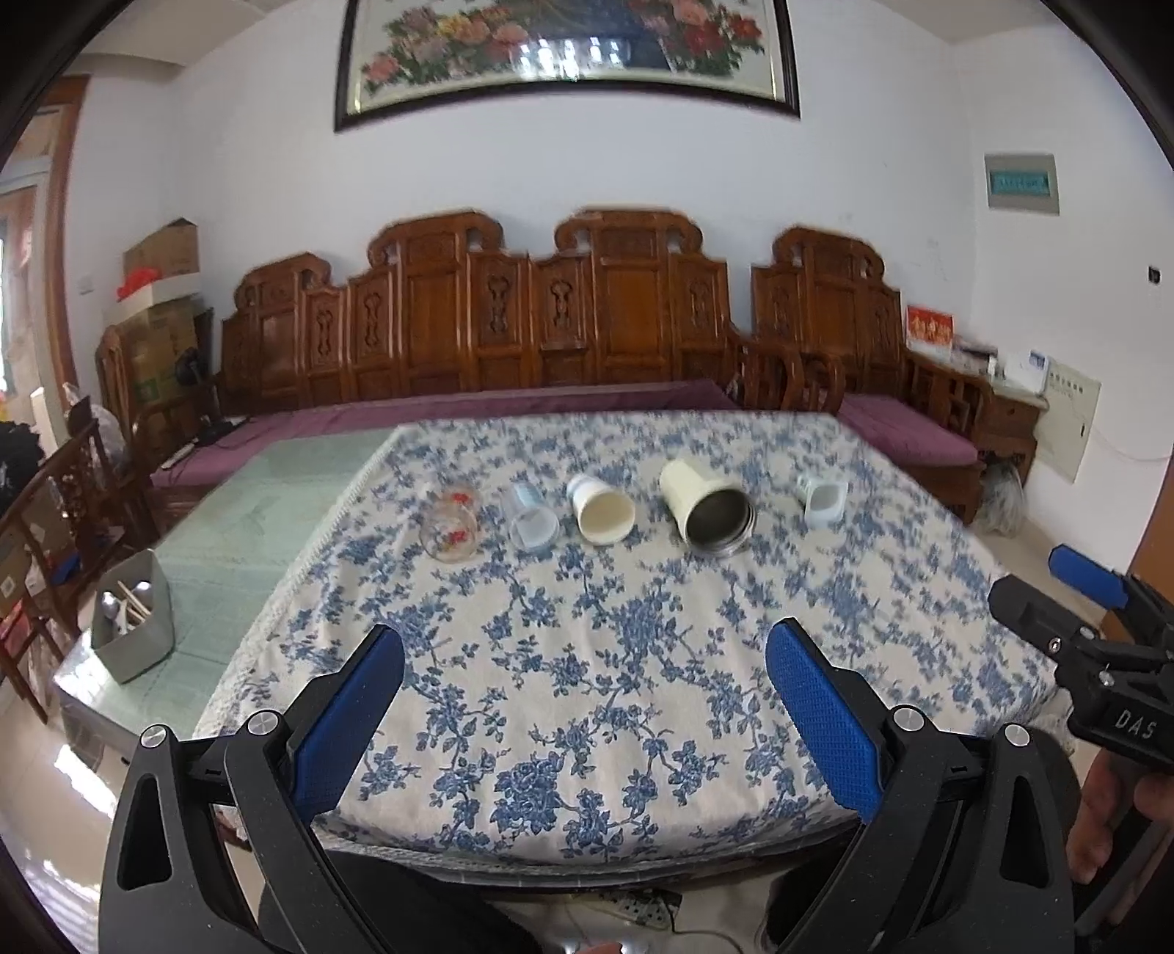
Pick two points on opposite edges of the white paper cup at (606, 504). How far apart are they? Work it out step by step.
Physical span ≈ 6.7 cm
Edge pixels: (575, 516), (628, 497)
Apparent span = √((628 - 575)² + (516 - 497)²) = 56 px
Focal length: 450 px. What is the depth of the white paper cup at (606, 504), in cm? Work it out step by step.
Depth = focal length × physical span / apparent span = 450 × 6.7 / 56 = 53.8 cm
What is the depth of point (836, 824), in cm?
26.5
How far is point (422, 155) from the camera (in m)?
1.24
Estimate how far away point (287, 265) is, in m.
1.35
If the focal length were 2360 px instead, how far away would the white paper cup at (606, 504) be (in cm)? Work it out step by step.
Depth = focal length × physical span / apparent span = 2360 × 6.7 / 56 = 282.4 cm
